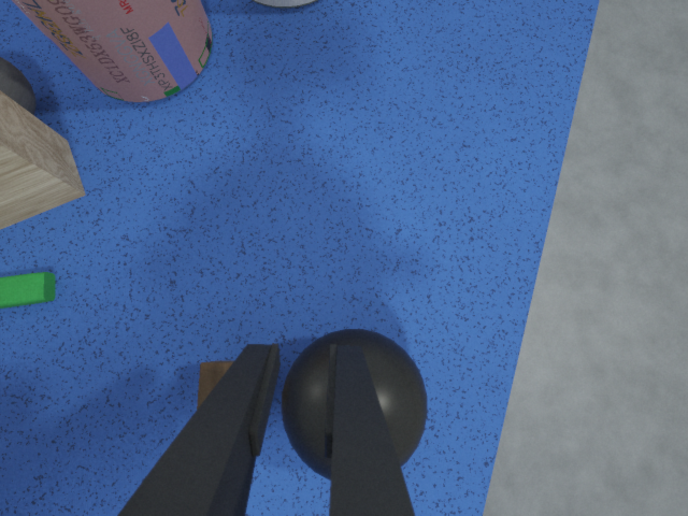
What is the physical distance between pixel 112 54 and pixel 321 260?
5.24 inches

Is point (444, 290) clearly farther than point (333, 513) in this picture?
Yes

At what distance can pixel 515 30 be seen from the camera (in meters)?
0.225

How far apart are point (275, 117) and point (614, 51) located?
3.608ft

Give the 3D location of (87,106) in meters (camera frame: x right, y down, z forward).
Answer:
(-0.141, -0.083, 0.214)

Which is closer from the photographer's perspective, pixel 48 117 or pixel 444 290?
pixel 444 290

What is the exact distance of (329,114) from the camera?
0.213 meters

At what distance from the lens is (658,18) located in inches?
38.20

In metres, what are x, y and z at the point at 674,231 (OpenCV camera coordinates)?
(0.720, -0.057, 0.849)

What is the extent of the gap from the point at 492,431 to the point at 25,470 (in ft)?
0.691

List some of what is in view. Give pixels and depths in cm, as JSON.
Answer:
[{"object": "ball", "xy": [389, 384], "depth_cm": 13.2}]

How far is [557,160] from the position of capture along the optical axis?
8.17 inches

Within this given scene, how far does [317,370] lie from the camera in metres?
0.136

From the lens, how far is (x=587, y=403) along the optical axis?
77.1cm

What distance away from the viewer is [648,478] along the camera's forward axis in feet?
2.432

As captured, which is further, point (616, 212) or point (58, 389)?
point (616, 212)

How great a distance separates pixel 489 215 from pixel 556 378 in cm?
72.7

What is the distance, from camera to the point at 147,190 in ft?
0.666
